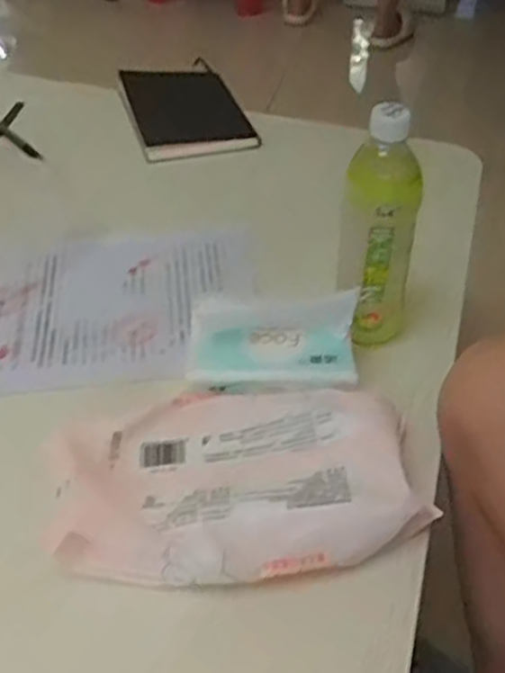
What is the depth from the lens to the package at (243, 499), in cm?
50.3
